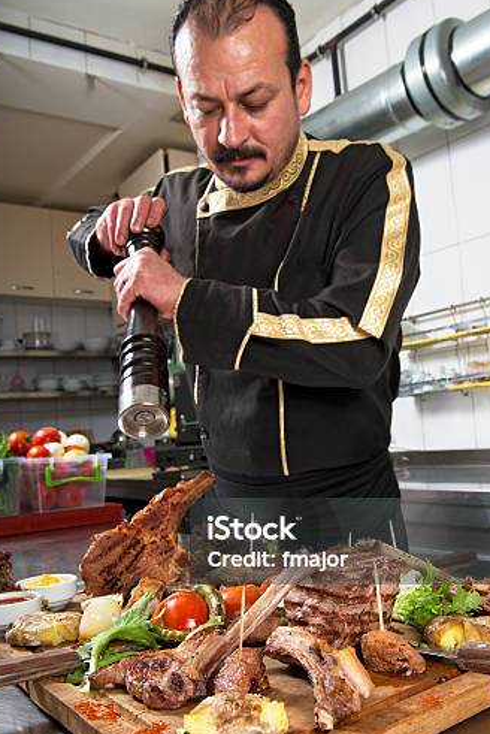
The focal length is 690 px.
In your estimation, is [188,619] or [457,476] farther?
[457,476]

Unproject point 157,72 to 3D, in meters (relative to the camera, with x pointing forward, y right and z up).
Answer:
(3.99, -0.49, 1.67)

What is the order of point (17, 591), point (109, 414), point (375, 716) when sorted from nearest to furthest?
point (375, 716), point (17, 591), point (109, 414)

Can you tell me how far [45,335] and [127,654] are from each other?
4.75 metres

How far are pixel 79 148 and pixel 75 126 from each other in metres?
0.33

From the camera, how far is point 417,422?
321 centimetres

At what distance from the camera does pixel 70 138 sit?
450 cm

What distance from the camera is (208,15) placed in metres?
1.10

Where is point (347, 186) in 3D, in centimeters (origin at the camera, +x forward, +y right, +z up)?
(131, 19, 34)

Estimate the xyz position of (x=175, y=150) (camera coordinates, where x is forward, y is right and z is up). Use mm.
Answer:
(4589, -454, 1418)

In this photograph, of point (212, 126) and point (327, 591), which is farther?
point (212, 126)

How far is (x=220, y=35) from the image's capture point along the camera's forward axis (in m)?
1.09

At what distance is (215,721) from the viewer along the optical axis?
563 millimetres

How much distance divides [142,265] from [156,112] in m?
3.48

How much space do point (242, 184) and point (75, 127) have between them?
11.4ft

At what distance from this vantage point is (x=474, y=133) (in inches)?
115

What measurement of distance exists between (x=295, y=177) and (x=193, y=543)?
0.76 m

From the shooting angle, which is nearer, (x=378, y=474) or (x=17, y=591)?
(x=17, y=591)

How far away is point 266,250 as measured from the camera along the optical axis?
55.5 inches

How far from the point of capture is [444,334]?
9.55 feet

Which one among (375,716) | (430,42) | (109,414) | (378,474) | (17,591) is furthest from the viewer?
(109,414)

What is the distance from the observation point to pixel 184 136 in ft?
14.8

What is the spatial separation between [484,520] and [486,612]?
1199mm
